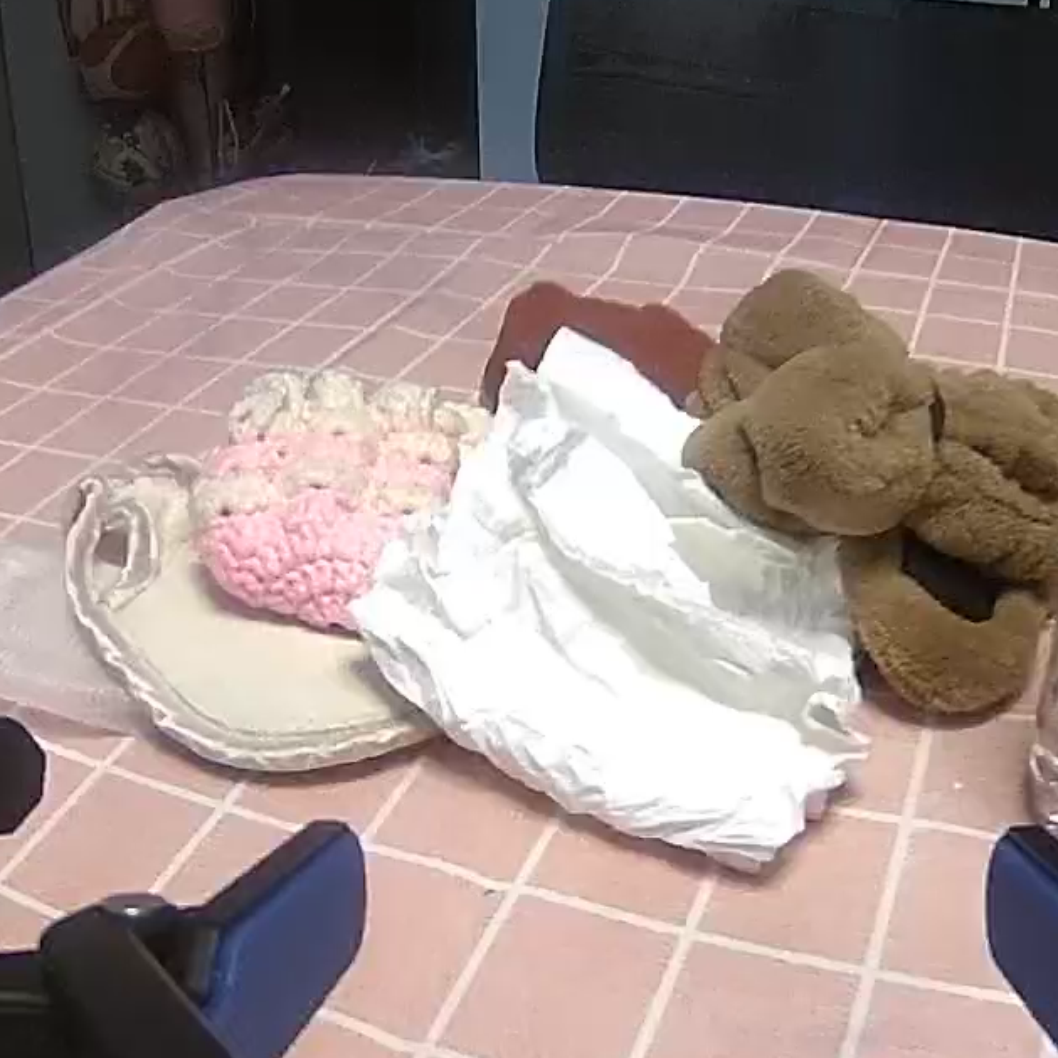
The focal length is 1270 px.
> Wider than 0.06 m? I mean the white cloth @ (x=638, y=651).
yes
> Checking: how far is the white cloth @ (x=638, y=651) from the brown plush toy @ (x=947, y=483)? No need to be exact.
around 0.09 m
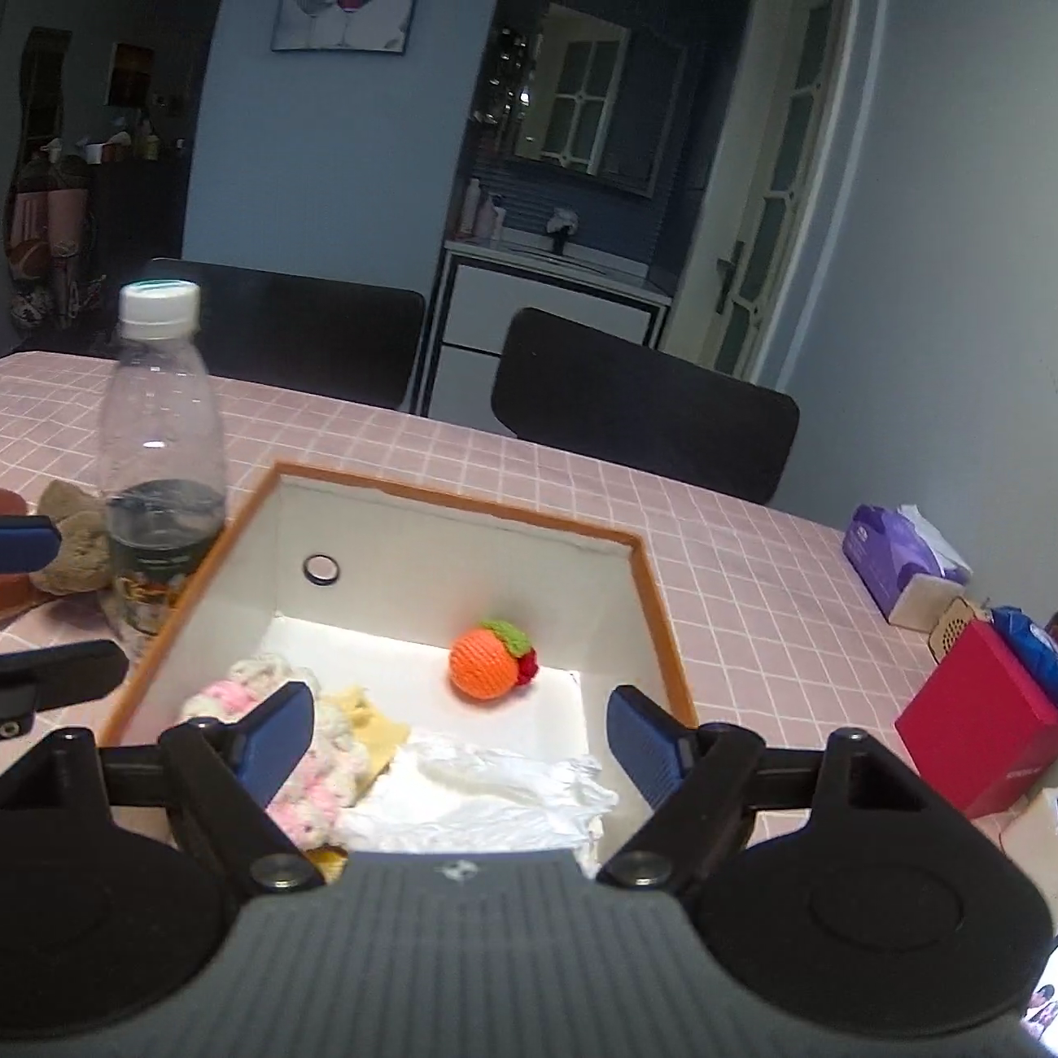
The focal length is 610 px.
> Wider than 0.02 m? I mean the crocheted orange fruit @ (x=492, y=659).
yes
